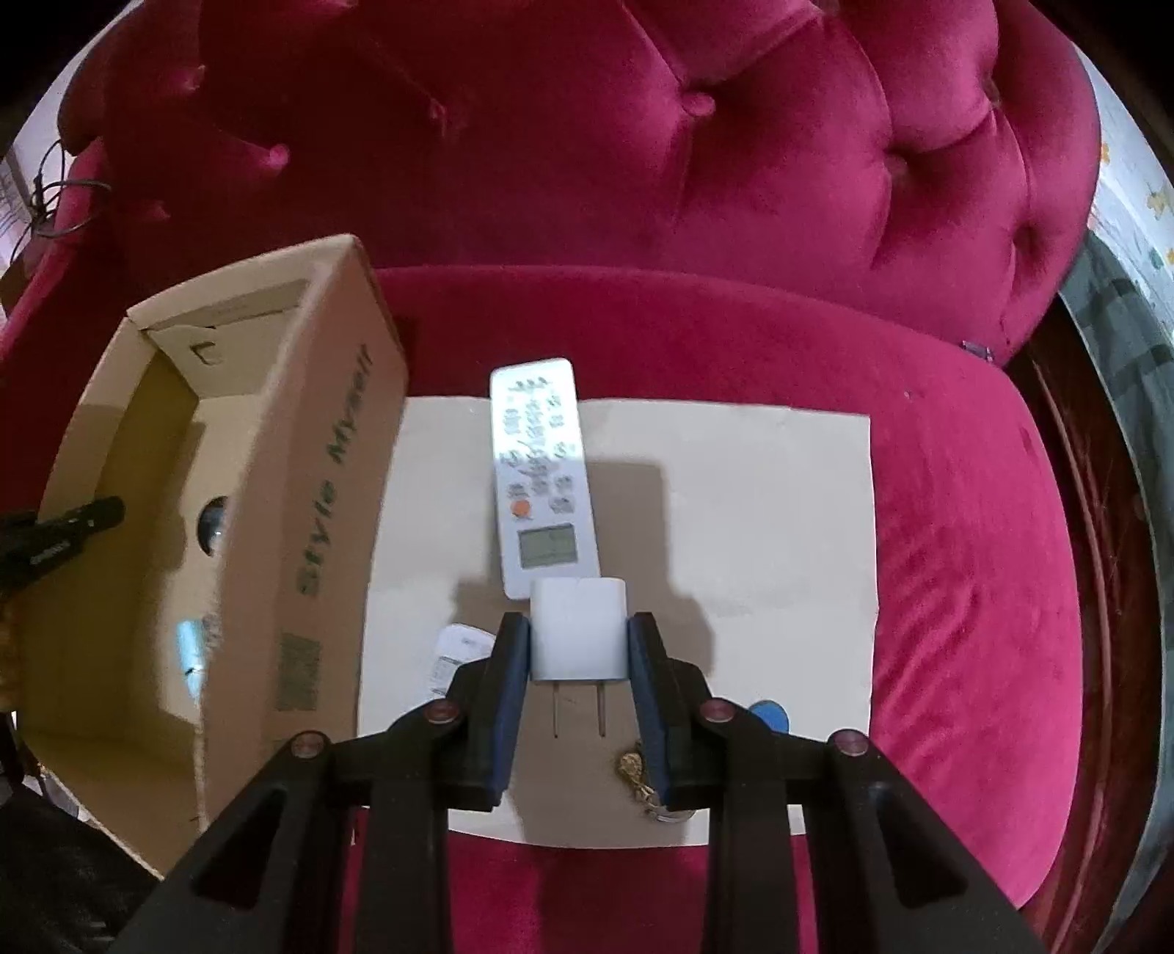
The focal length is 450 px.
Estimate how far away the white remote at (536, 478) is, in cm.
23.2
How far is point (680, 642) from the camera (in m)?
0.219
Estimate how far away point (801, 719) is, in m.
0.203
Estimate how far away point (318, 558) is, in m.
0.174
